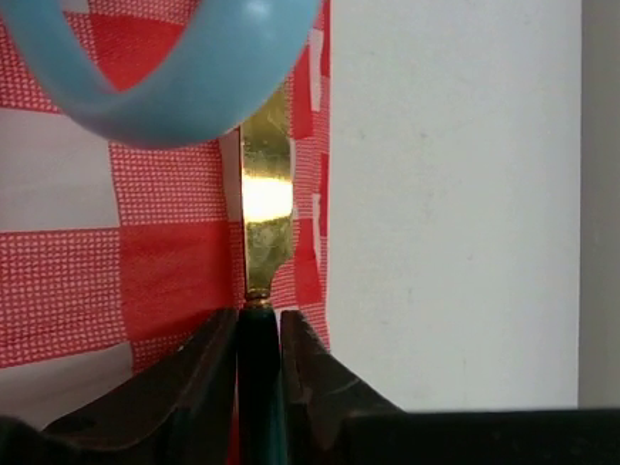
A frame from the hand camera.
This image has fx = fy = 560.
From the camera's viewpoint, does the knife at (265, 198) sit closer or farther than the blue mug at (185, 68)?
Farther
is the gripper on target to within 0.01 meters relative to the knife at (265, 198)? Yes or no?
No
